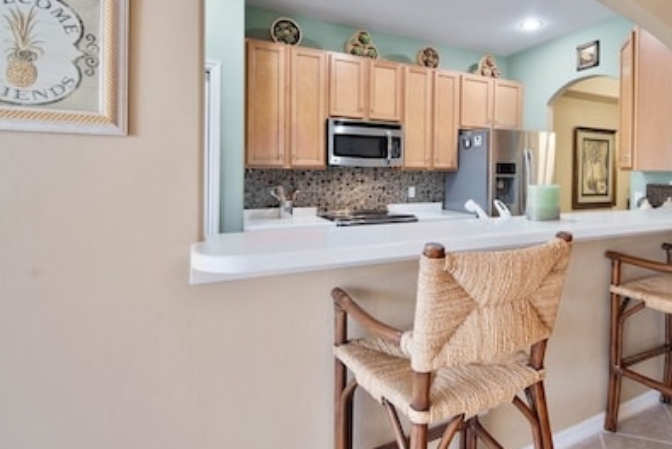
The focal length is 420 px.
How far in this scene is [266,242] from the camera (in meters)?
1.27

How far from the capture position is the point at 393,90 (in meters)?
3.91

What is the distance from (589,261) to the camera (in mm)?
1780

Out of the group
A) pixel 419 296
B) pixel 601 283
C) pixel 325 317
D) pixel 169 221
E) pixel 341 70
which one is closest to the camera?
pixel 419 296

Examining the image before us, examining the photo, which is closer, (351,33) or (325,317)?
(325,317)

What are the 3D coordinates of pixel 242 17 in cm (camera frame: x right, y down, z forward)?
(-65, -150, 303)

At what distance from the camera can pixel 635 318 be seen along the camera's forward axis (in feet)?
6.51

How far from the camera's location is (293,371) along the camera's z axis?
4.47 feet

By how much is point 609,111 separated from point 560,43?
93.1 inches

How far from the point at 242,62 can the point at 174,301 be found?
7.71 ft

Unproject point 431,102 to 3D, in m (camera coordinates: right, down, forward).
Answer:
(0.99, -1.25, 4.06)

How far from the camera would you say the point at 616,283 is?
1.80 meters

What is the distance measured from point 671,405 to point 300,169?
3.16m

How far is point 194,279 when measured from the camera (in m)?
1.18

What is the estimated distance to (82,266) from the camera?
3.68 feet

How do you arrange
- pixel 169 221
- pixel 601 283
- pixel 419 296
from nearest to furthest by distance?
1. pixel 419 296
2. pixel 169 221
3. pixel 601 283

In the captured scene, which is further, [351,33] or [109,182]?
[351,33]

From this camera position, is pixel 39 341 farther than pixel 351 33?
No

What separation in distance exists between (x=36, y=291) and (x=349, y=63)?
3169 mm

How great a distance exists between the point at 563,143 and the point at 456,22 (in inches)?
111

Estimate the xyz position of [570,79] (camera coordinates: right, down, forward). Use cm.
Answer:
(243, -150, 387)

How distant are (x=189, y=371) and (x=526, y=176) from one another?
3666mm

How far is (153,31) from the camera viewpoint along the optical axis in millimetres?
1096
